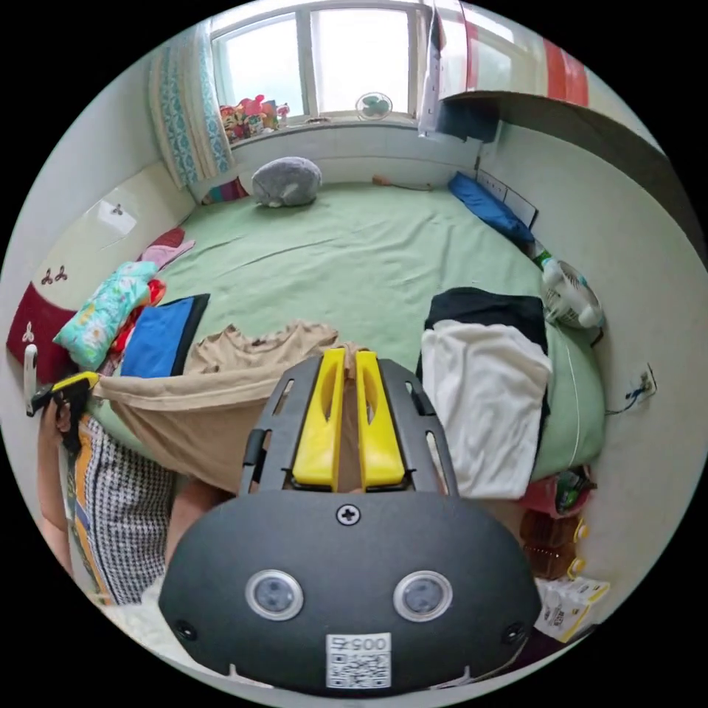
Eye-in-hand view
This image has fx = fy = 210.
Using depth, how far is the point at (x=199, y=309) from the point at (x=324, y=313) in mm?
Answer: 385
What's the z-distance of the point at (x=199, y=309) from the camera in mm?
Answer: 491
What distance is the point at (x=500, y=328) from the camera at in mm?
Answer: 296
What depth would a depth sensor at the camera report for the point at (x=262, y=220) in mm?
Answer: 807
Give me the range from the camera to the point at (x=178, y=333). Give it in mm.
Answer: 434
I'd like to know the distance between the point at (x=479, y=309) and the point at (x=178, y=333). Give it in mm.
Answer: 723
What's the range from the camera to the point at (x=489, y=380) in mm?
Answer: 283
